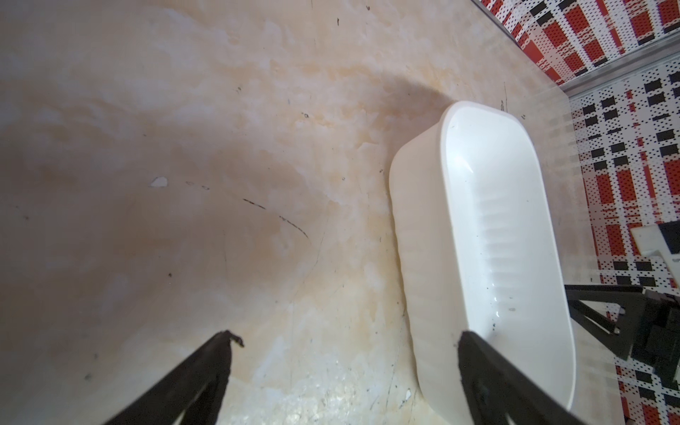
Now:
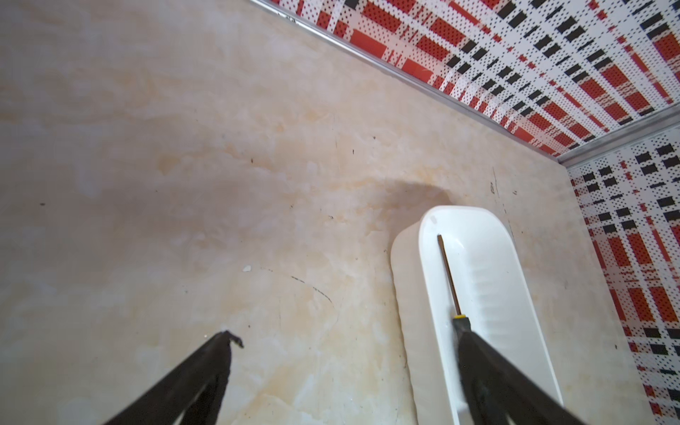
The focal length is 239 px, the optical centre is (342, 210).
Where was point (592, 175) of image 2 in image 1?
[592, 107]
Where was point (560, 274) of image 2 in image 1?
[555, 210]
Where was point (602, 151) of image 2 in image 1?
[609, 78]
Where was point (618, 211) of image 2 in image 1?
[613, 147]
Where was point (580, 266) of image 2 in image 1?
[571, 202]
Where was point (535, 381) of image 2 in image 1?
[545, 321]
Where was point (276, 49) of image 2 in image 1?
out of view
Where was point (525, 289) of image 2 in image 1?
[548, 219]
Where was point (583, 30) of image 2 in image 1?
out of view
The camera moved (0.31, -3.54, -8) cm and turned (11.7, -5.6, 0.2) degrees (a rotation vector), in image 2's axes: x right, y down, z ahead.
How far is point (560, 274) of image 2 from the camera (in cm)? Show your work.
In image 1: (555, 210)
Lens distortion: small
Without the rotation = (555, 210) rotated by (-11.7, 5.6, -0.2) degrees = (607, 261)
Disparity in x = 607 - 560 = 47 px
Pixels from centre = 607 - 342 = 265 px
Depth = (focal length * move right - pixels from centre * move ahead) / disparity = (239 * 0.31 - 265 * (-8)) / 47 = (74.09 - (-2120)) / 47 = 2194.09 / 47 = 46.7 cm
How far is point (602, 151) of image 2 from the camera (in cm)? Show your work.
In image 1: (609, 78)
Lens distortion: small, but non-square pixels can throw off triangulation
Estimated depth ≈ 62.5 cm
